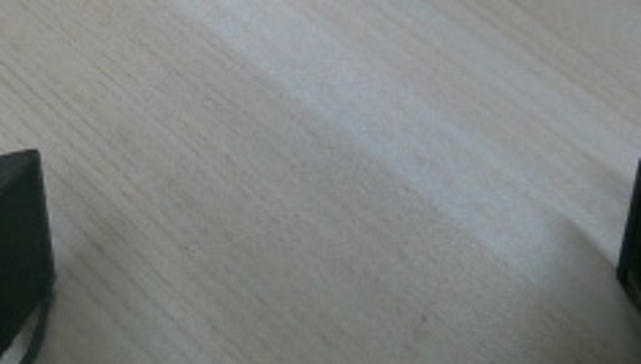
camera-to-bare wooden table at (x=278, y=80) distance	113 mm
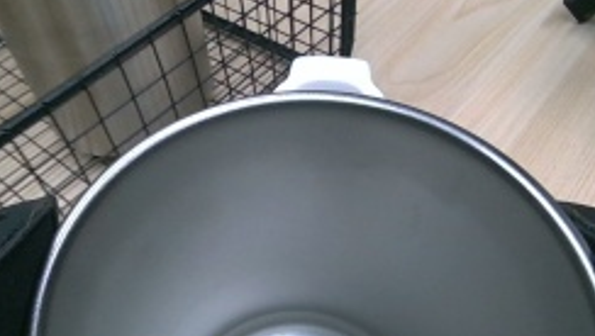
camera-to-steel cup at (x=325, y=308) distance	106 mm
